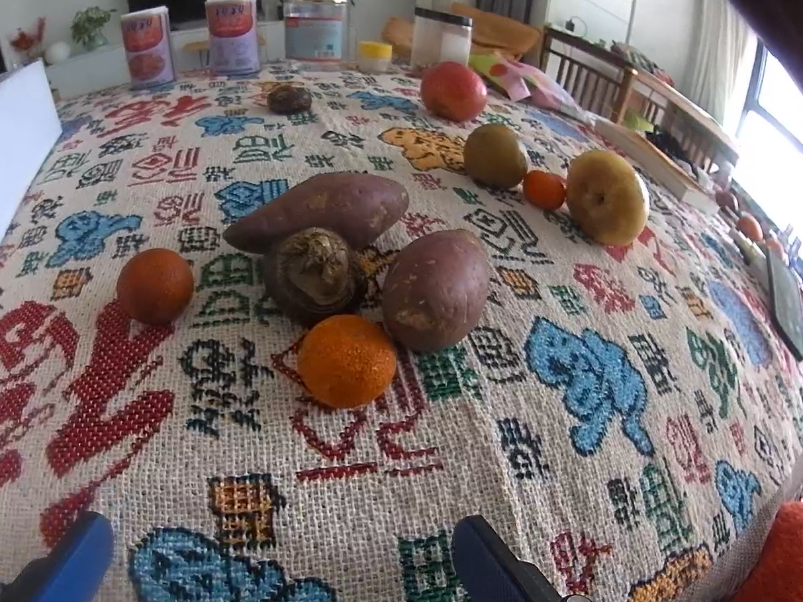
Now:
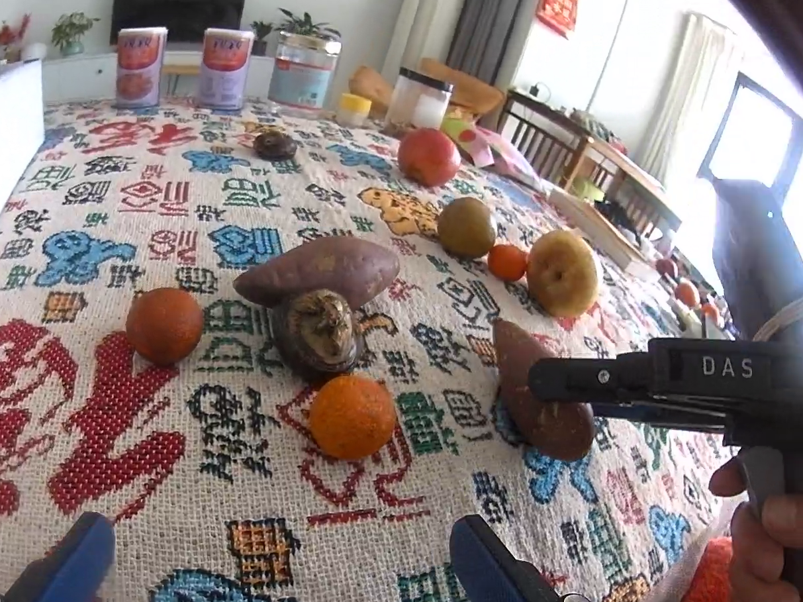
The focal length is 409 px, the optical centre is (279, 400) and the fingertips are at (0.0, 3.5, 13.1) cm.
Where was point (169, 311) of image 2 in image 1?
[152, 270]
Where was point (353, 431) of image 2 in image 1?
[338, 373]
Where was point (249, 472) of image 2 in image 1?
[237, 426]
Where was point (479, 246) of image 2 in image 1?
[510, 174]
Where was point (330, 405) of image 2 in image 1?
[313, 347]
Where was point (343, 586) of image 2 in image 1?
[332, 549]
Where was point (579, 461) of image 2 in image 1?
[633, 406]
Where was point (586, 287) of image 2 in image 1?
[632, 210]
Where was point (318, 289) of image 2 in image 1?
[307, 228]
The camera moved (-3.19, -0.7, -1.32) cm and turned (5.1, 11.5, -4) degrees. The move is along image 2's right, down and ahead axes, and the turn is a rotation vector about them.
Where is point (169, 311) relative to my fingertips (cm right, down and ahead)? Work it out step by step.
In image 1: (152, 270)
Lens distortion: small
Corrected for the turn = (152, 270) rotated by (-5.1, -11.5, 4) degrees = (69, 288)
Shift in x = 69 - 169 = -100 px
Pixels from centre = 69 - 279 = -210 px
Depth = (focal length × move right - pixels from centre × move ahead) / shift = (409 × (-3.19) - (-210) × (-1.32)) / (-100) = (-1304.71 - 277.2) / (-100) = -1581.91 / (-100) = 15.8 cm
Right of the camera ≈ -4.4 cm
Down from the camera ≈ -3.6 cm
Offset = (right, down, depth) - fingertips = (-4.4, -3.6, 15.8) - (0.0, 3.5, 13.1) = (-4.4, -7.1, 2.7) cm
Between the fingers? no
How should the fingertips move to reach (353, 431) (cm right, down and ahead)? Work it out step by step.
In image 1: (338, 373)
Lens distortion: small
Corrected for the turn = (338, 373) rotated by (-5.1, -11.5, 4) degrees = (256, 411)
Shift in x = 256 - 353 = -97 px
Pixels from centre = 256 - 279 = -23 px
Depth = (focal length × move right - pixels from centre × move ahead) / shift = (409 × (-3.19) - (-23) × (-1.32)) / (-97) = (-1304.71 - 30.36) / (-97) = -1335.07 / (-97) = 13.8 cm
Right of the camera = (x - centre x) × depth / focal length = (353 - 279) × 13.8 / 409 = 2.5 cm
Down from the camera = (y - centre y) × depth / focal length = (431 - 400) × 13.8 / 409 = 1.0 cm
Offset = (right, down, depth) - fingertips = (2.5, 1.0, 13.8) - (0.0, 3.5, 13.1) = (2.5, -2.5, 0.7) cm
Between the fingers? no
